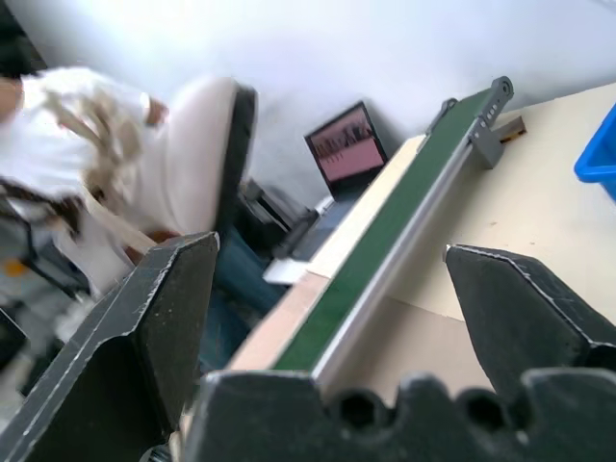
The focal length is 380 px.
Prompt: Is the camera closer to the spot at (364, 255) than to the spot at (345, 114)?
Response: yep

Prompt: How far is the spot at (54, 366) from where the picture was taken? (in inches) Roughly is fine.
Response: 2

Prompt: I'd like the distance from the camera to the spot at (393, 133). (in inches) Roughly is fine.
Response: 36

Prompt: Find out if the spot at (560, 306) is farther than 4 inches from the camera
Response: nope

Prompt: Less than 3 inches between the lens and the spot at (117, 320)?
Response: yep

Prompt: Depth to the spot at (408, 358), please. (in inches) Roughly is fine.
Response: 16

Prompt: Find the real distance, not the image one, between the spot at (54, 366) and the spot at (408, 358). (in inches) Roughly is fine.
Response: 16

